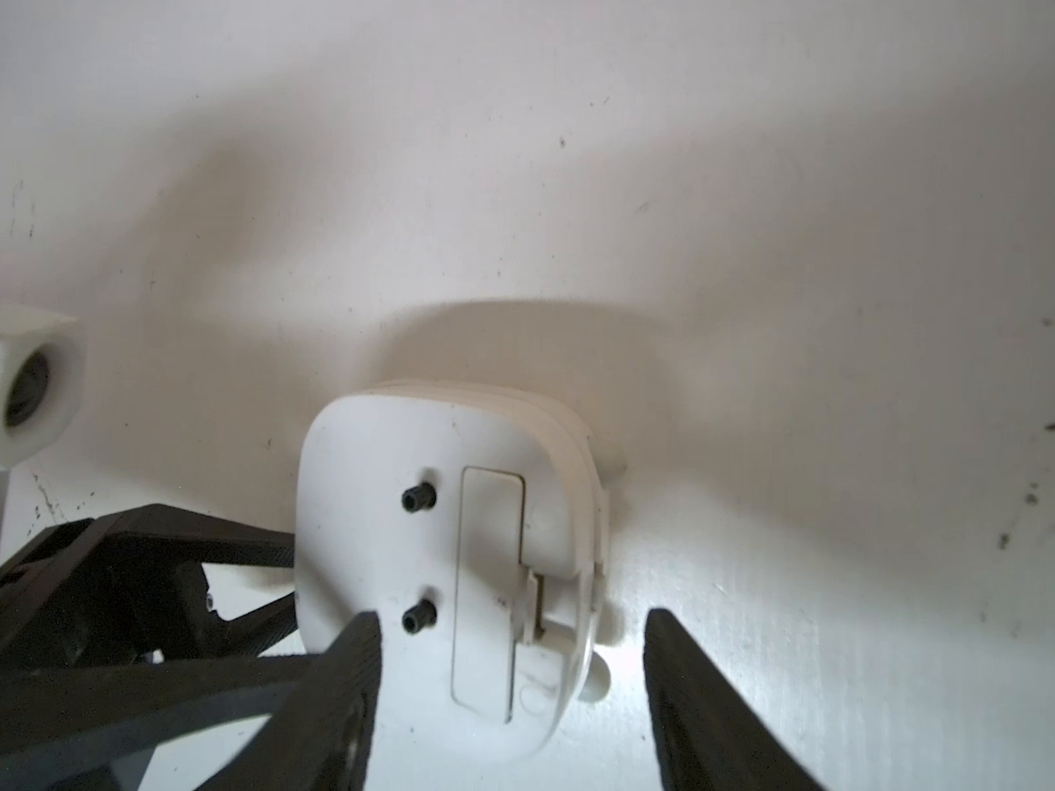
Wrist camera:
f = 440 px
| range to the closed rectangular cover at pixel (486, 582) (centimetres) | 10.4 |
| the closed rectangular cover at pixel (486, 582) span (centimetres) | 5.6 |
